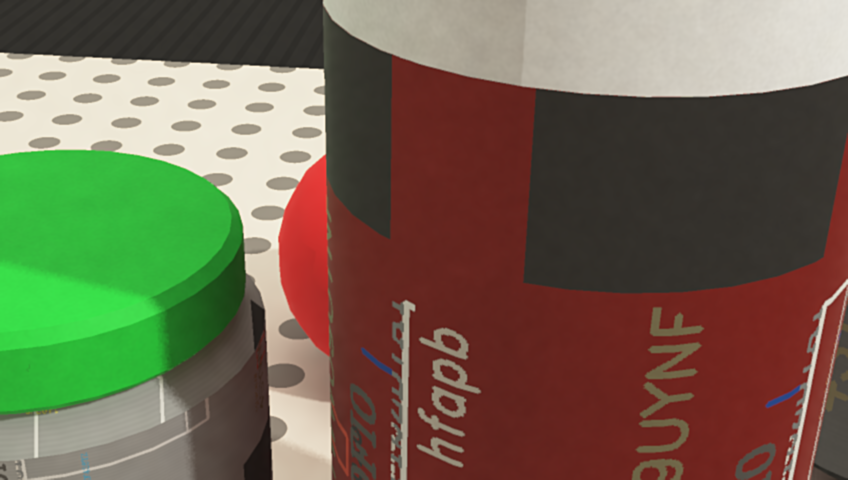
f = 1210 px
1. Which is further into the scene, pixel (399, 348) or pixel (63, 119)?
pixel (63, 119)
2. Estimate depth: pixel (127, 287).
19.6cm
3. Could you check which is nearer to the camera, pixel (55, 139) or pixel (754, 83)?
pixel (754, 83)
4. Compared with pixel (314, 27), is pixel (831, 433) closer to the camera?
yes
5. Distance from pixel (63, 119) to pixel (831, 433)?
37.4cm
6. From pixel (314, 27), how far is pixel (754, 83)?
282.4cm
